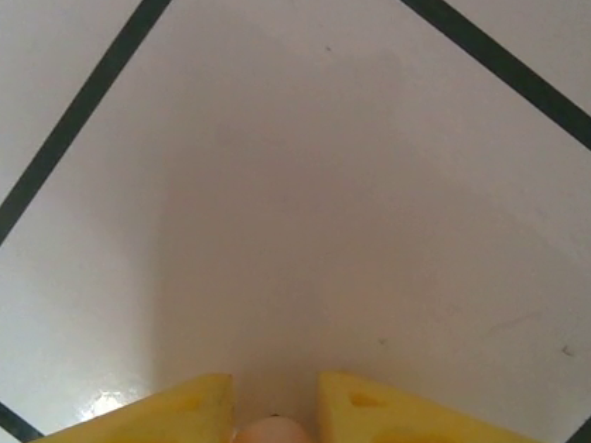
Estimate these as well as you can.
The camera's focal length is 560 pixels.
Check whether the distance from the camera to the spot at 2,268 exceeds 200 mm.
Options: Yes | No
No
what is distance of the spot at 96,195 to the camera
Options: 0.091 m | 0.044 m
0.091 m
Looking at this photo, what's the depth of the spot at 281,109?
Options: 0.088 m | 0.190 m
0.088 m
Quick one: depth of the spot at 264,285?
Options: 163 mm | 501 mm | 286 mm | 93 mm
93 mm
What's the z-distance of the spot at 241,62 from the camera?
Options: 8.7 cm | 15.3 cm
8.7 cm
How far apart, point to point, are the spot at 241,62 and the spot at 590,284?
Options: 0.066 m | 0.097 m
0.066 m
